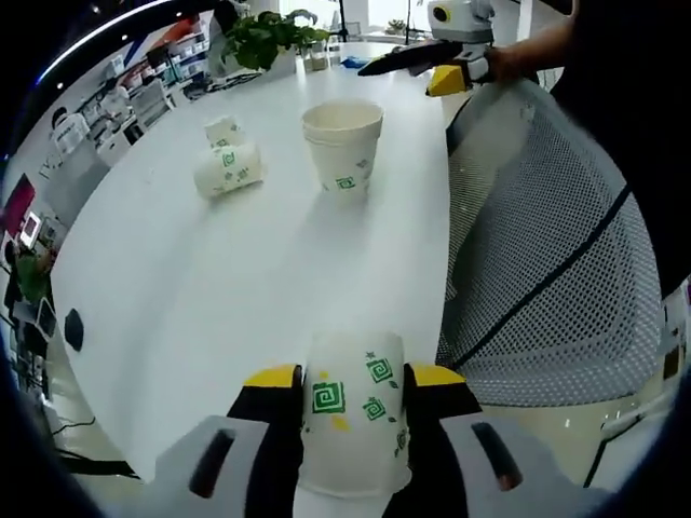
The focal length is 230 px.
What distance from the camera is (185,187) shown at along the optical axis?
11.92 inches

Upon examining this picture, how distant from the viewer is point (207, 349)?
0.177 m

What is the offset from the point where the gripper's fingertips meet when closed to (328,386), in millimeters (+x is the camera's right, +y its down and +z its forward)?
(-7, 4, -38)

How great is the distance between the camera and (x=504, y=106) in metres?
0.233

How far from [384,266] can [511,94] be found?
33.7 cm

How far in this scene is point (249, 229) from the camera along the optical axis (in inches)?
9.61

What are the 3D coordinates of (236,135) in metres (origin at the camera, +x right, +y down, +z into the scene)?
(-0.171, -0.185, 0.277)

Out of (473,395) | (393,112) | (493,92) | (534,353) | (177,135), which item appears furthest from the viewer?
(177,135)

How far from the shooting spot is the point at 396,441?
69 mm

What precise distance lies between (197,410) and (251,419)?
0.551 feet

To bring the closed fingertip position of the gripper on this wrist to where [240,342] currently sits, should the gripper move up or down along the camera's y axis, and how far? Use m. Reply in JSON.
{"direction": "down", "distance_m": 0.026}

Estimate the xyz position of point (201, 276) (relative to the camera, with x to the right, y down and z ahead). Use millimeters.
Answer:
(-167, 20, 216)

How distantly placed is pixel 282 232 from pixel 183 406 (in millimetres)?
220

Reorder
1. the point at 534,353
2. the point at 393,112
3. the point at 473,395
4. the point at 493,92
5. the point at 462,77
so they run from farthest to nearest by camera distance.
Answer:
the point at 393,112
the point at 493,92
the point at 462,77
the point at 534,353
the point at 473,395

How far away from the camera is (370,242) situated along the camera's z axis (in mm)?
228

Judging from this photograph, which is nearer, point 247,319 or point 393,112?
point 247,319

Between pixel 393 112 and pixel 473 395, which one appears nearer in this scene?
pixel 473 395

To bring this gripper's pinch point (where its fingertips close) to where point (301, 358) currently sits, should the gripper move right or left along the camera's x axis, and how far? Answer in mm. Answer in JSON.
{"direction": "left", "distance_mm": 38}

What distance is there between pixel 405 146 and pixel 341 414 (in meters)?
0.345

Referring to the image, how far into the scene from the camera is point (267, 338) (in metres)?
0.183

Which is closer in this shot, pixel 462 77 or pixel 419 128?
pixel 462 77

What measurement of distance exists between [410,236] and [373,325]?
99mm

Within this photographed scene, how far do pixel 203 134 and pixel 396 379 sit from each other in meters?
0.616

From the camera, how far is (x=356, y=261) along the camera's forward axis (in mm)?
218

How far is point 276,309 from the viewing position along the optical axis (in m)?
0.197

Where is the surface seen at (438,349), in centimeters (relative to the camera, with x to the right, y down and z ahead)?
(7.8, 8.0, 18.0)

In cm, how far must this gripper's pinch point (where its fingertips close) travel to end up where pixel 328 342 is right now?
2.4
